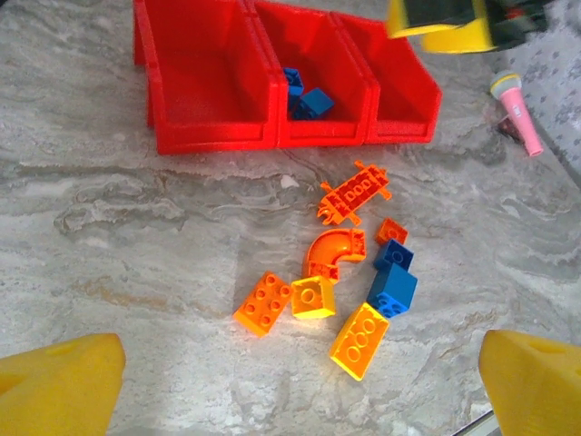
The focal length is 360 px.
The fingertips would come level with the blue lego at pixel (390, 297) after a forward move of 20.8 centimeters.
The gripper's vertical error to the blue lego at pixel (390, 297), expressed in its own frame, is 14.4 centimeters down.
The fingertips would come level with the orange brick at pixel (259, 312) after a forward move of 16.7 centimeters.
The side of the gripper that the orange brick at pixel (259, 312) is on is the left.
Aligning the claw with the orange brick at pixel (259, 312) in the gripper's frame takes 3.3 centimeters left and 12.9 centimeters down.
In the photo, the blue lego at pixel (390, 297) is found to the right of the gripper.
